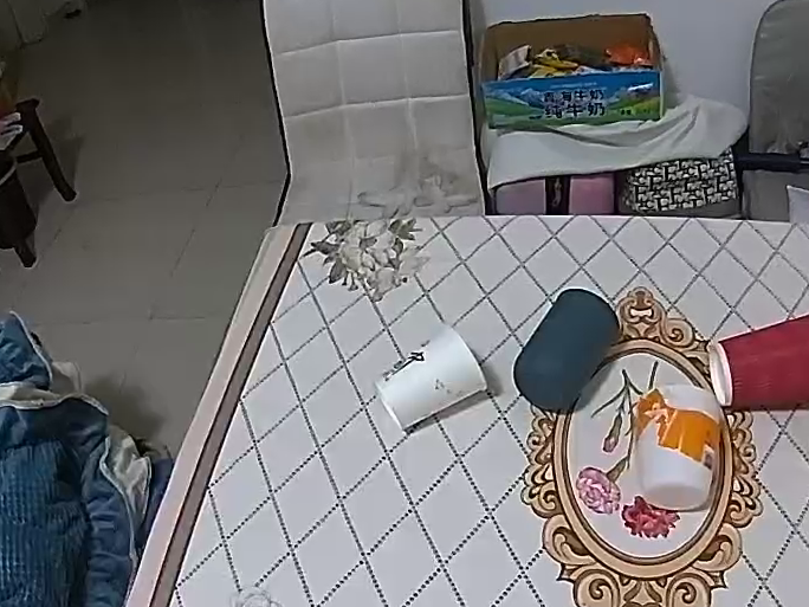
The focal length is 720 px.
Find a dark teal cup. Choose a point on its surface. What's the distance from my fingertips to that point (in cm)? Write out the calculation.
Where the fingertips would meet: at (491, 597), depth: about 13.1 cm
Dark teal cup: at (564, 349), depth: about 67.7 cm
Forward = object depth - fingertip depth = 67.7 - 13.1 = 54.6 cm
Right of the fingertips: about 6.8 cm
Down from the fingertips: about -9.1 cm
Total distance = sqrt(forward^2 + right^2 + down^2) = sqrt(54.6^2 + 6.8^2 + (-9.1)^2) = 55.8 cm
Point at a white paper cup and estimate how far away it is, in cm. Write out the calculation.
Location: (431, 379)
Edge pixels: (394, 419), (476, 355)
Size in pixels = sqrt((476 - 394)^2 + (419 - 355)^2) = 104 px
Real size: about 9.7 cm
Distance = focal length * real size / size in pixels = 720 * 9.7 / 104 = 67.2 cm
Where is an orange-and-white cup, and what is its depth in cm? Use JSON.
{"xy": [674, 443], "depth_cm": 59.2}
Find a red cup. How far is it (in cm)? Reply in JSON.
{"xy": [776, 362], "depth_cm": 63.7}
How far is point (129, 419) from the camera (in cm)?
165.5
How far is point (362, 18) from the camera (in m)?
1.256
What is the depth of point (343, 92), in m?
1.367
